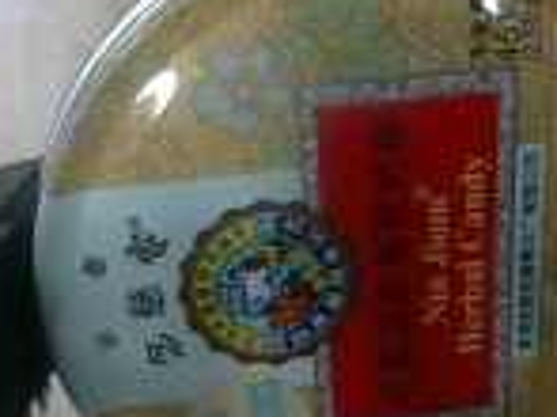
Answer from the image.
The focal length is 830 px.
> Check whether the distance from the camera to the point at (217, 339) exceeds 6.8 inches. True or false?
False.
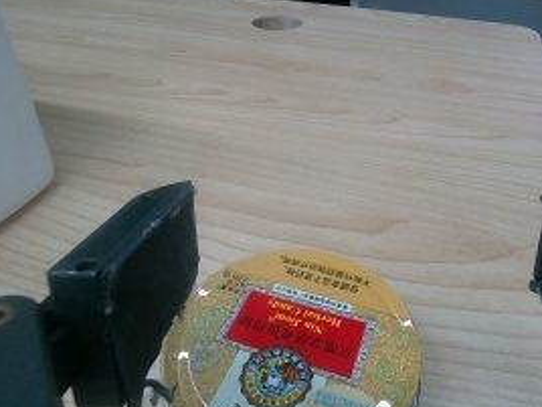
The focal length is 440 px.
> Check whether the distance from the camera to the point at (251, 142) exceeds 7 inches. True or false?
True.
